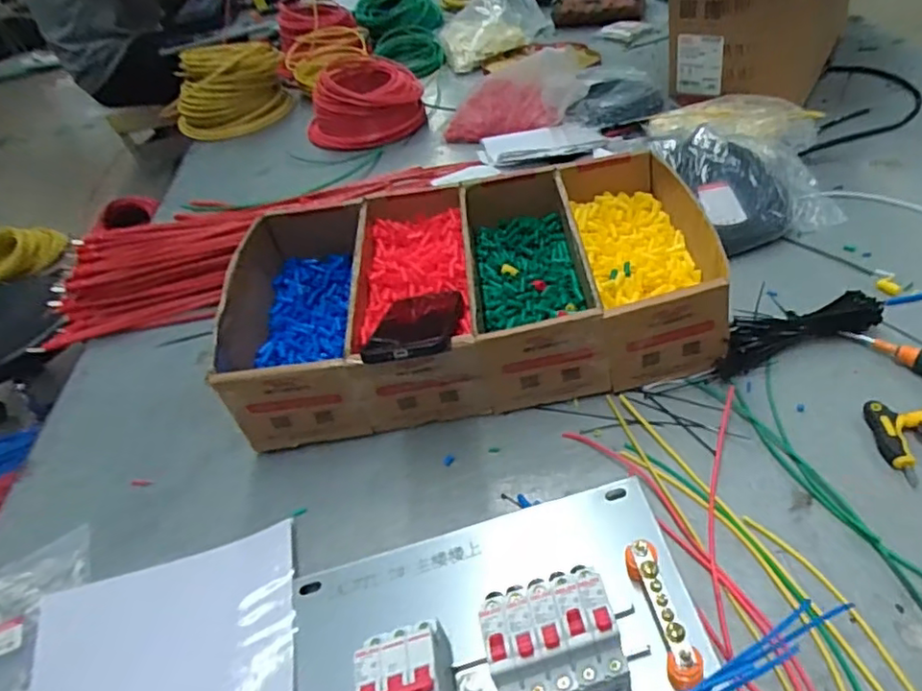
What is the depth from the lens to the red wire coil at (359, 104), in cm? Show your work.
Edges: (312, 108), (426, 109)
True size across the line of sight ≈ 22.8 cm
Size in pixels = √((426 - 312)² + (109 - 108)²) = 114 px
Focal length ≈ 620 px
Depth = focal length · true size / size in pixels = 620 · 22.8 / 114 = 124.0 cm
